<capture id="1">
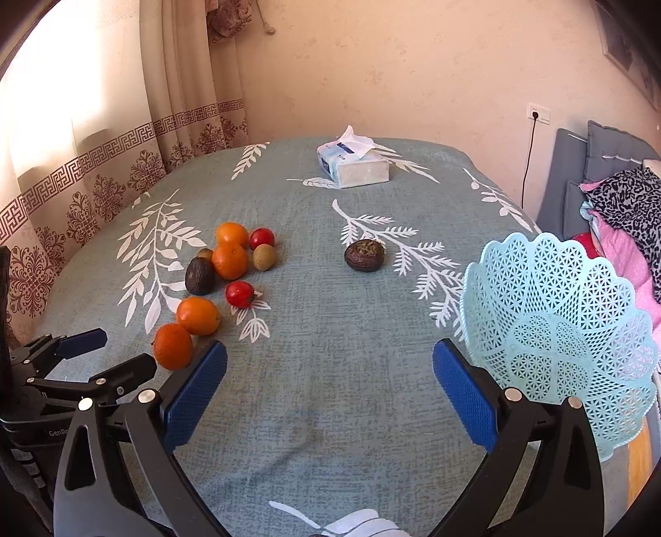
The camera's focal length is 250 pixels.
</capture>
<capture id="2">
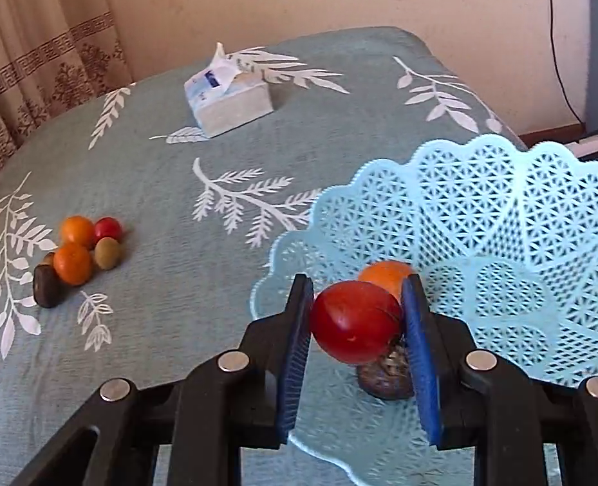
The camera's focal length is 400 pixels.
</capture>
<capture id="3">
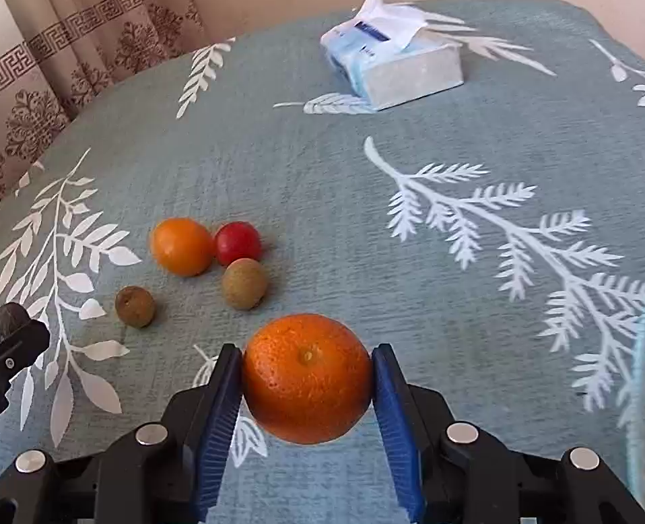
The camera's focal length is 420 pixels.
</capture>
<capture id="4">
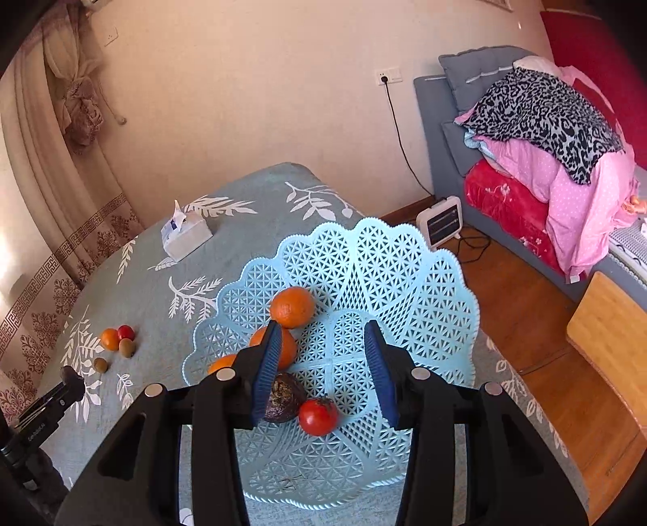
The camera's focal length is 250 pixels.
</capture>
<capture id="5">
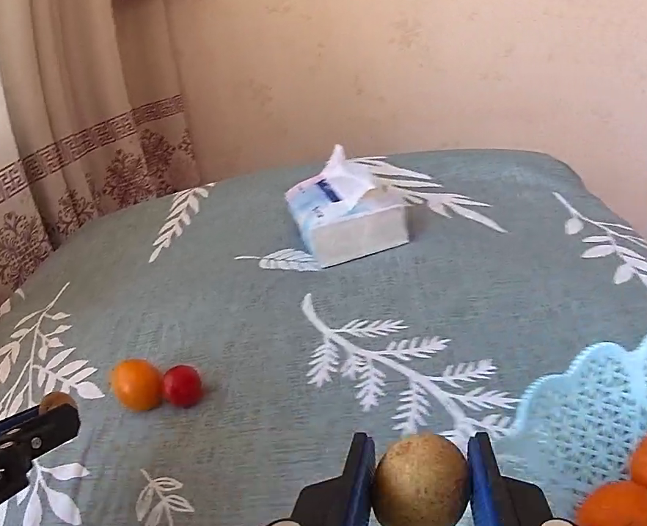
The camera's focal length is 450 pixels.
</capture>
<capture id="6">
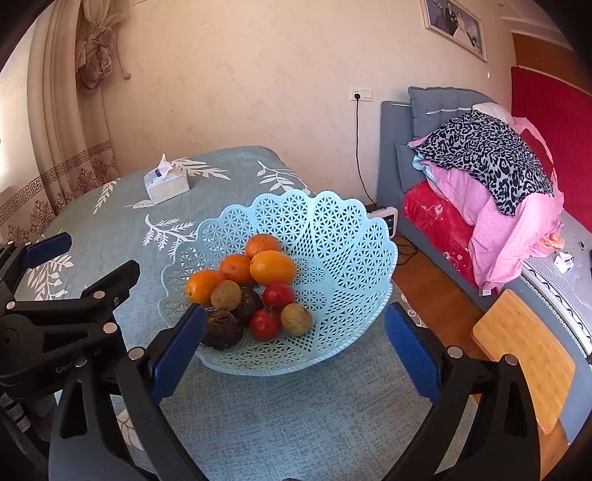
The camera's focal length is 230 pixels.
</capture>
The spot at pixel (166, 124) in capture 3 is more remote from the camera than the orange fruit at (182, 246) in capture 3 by one hundred ninety-two millimetres.
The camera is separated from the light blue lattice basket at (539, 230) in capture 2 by two hundred fifteen millimetres.
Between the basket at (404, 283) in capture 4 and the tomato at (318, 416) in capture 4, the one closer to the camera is the tomato.
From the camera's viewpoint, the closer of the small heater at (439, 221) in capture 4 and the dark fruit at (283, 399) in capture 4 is the dark fruit.
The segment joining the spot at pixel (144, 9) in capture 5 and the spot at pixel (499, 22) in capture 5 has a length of nine hundred thirty-four millimetres.
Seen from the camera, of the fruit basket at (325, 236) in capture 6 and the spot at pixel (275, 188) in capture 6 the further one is the spot at pixel (275, 188) in capture 6.
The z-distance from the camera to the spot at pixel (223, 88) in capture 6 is nine hundred eighty-eight millimetres.
